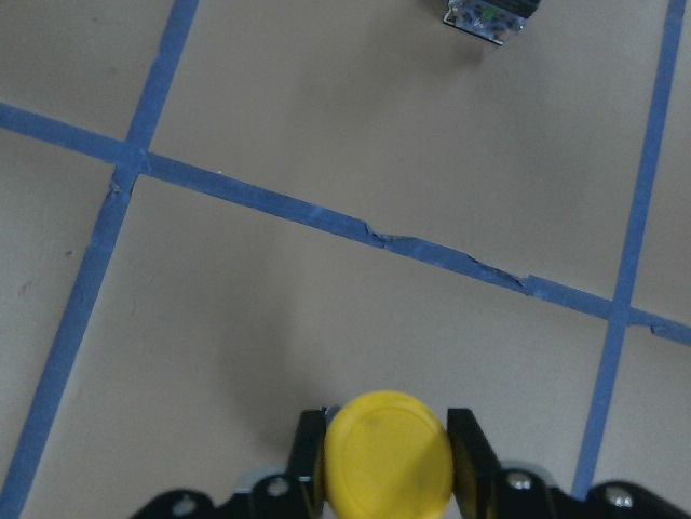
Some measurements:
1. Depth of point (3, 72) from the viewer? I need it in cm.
20.4
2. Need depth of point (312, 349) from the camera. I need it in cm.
21.8
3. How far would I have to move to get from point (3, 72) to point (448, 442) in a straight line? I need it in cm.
22.3
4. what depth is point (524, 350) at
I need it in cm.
23.5
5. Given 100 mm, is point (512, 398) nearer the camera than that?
no
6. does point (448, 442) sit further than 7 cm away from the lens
yes
